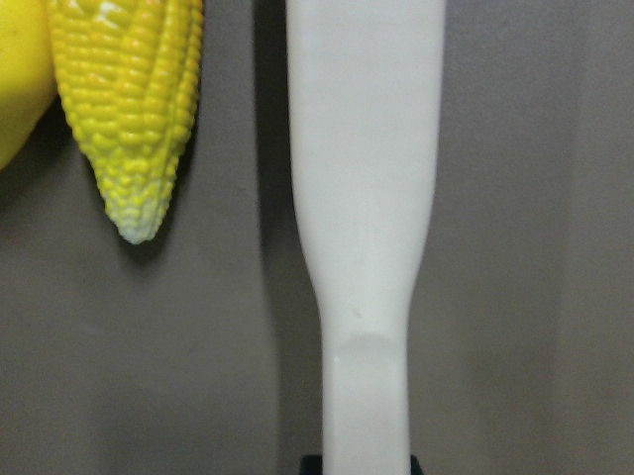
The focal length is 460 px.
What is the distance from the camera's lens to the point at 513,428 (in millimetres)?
193

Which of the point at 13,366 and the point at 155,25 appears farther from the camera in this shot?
the point at 13,366

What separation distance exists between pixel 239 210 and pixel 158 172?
4.0 cm

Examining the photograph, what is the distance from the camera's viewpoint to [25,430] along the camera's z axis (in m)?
0.201

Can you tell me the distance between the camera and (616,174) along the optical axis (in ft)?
0.566

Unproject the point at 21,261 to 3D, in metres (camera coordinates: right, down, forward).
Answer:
(-0.121, 0.011, 0.186)

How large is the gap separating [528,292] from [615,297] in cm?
3.4

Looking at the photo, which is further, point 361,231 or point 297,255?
point 297,255

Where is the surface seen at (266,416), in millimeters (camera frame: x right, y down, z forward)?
(-22, 77, 196)

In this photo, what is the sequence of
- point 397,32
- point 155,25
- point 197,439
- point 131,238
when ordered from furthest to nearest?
1. point 197,439
2. point 131,238
3. point 155,25
4. point 397,32

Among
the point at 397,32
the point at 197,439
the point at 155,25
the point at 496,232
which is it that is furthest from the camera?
the point at 197,439

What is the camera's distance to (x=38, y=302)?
189 mm

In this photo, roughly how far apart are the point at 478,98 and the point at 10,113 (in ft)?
0.510

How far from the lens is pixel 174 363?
19.3 centimetres

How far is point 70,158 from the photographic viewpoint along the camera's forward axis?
0.584ft

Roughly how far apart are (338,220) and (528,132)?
102 millimetres

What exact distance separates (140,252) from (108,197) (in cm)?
4.1

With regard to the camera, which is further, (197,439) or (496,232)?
(197,439)

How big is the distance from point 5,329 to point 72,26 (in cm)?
13.4

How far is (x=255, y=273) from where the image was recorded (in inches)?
7.25

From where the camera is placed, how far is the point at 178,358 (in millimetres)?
192

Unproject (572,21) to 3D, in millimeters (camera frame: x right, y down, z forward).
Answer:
(91, -77, 163)

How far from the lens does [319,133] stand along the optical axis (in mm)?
107
